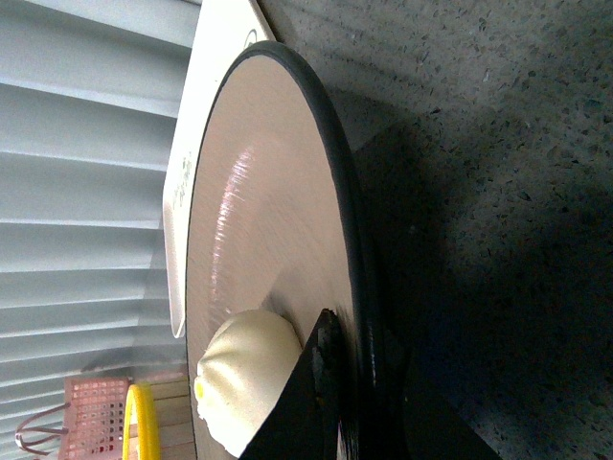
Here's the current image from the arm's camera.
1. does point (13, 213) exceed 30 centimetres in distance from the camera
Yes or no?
yes
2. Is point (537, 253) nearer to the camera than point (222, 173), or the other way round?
Point (537, 253) is nearer the lens.
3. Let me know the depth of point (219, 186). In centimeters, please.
Around 22.1 centimetres.
